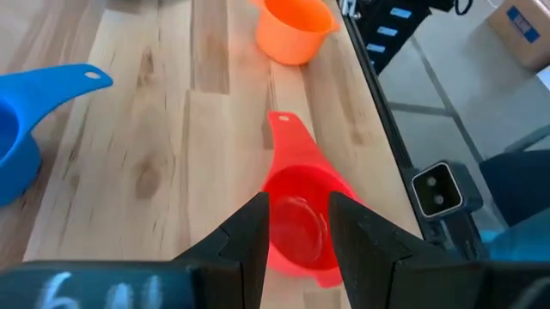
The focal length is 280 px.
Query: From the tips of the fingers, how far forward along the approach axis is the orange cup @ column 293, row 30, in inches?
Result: About 8.7 in, forward only.
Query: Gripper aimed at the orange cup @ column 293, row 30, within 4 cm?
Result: No.
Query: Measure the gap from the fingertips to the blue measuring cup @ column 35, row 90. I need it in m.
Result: My estimate: 0.193 m.
